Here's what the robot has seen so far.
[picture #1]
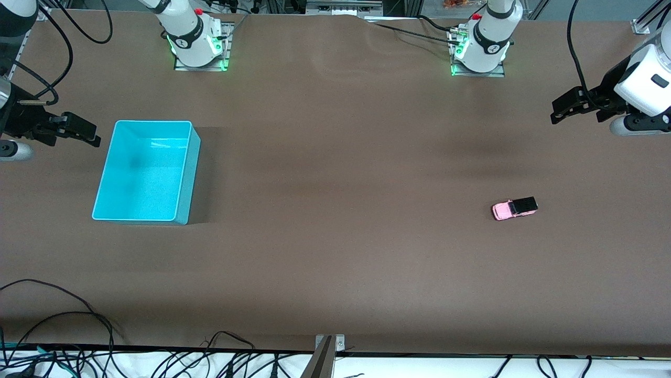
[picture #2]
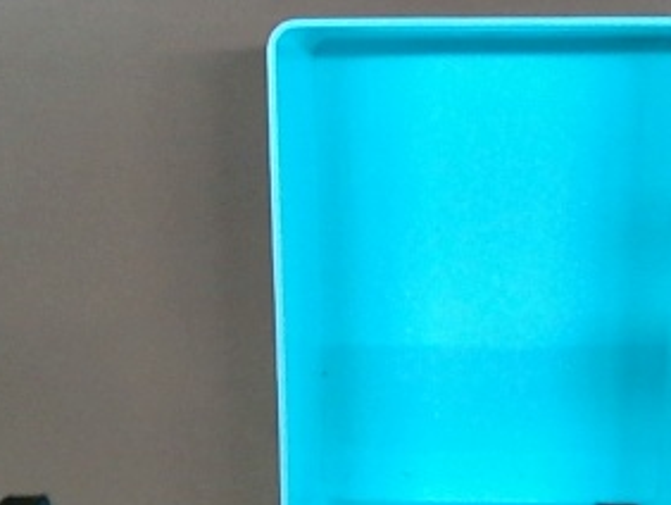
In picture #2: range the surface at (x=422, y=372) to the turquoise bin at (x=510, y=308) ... 6.9 centimetres
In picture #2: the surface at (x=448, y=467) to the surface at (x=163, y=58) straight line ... 31.2 centimetres
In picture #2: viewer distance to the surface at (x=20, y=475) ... 63.2 centimetres
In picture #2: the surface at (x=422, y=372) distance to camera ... 58.3 centimetres
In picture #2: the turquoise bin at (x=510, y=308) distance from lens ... 56.8 centimetres
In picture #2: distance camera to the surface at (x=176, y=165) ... 57.2 centimetres
